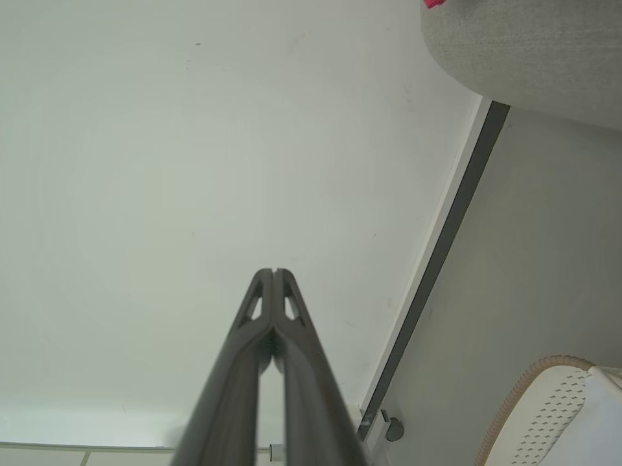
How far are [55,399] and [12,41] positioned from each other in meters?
0.969

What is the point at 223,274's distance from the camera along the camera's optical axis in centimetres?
74.8

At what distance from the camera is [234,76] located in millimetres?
563

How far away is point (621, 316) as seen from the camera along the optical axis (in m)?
0.448

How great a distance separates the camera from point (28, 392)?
82.6cm

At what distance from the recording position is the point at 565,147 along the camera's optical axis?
21.99 inches

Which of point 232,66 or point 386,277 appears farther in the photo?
point 386,277

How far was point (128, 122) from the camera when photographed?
1.851 feet

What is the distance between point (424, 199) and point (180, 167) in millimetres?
525

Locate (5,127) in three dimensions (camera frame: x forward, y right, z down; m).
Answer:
(0.523, -0.559, -0.198)

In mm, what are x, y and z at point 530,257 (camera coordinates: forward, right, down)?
(601, 390, 44)

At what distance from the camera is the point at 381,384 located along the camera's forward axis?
1018 millimetres

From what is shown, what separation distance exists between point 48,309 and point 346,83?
86.0 centimetres

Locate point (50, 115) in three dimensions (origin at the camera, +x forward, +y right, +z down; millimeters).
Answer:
(532, -471, -215)

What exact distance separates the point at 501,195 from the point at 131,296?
2.822 feet

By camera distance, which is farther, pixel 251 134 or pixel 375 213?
pixel 375 213

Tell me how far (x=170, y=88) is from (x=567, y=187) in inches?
26.93

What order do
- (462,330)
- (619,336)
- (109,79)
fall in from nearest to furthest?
(619,336) → (109,79) → (462,330)

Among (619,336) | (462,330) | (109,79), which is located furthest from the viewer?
(462,330)

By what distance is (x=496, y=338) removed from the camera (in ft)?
2.144

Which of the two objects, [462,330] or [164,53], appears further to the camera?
[462,330]

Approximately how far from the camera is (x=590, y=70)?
0.207 metres

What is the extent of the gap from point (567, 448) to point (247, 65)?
75.9 centimetres
